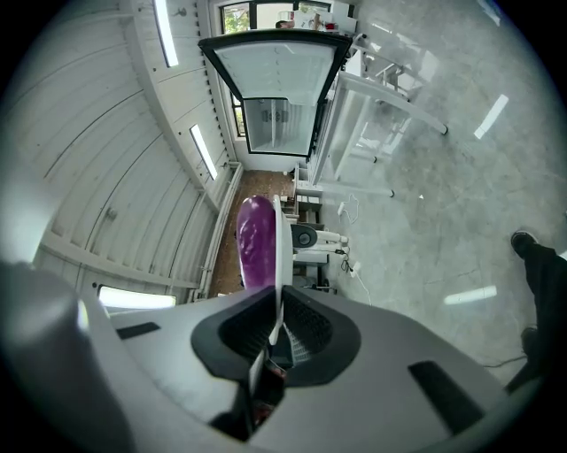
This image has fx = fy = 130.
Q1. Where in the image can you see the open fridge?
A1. No open fridge in view, so I can't say.

